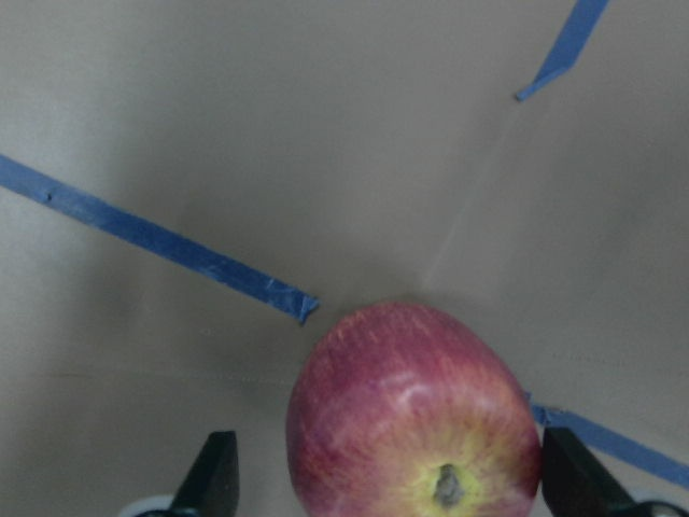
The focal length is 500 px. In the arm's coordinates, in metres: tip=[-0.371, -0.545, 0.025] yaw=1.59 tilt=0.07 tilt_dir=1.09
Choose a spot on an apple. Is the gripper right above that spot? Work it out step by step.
Apple: at (410, 422)
Going straight down, the gripper lands at: (386, 439)
Offset right in the picture ≈ 0.002 m
Offset up in the picture ≈ 0.020 m
Picture right, in the arm's axes = (cos(yaw), sin(yaw)) = (cos(1.59), sin(1.59)) = (-0.019, 1.000)
Picture up, in the arm's axes = (-sin(yaw), cos(yaw)) = (-1.000, -0.019)
Move = offset right * picture right + offset up * picture up = 0.002 * (-0.019, 1.000) + 0.020 * (-1.000, -0.019) = (-0.020, 0.002) m
Target = tip + move = (-0.371, -0.545) + (-0.020, 0.002) = (-0.391, -0.543) m
Distance to move = sqrt((-0.020)^2 + 0.002^2) = 0.02010 m
Lined up (within 0.02 m)? 0.02010 >= 0.02, so no
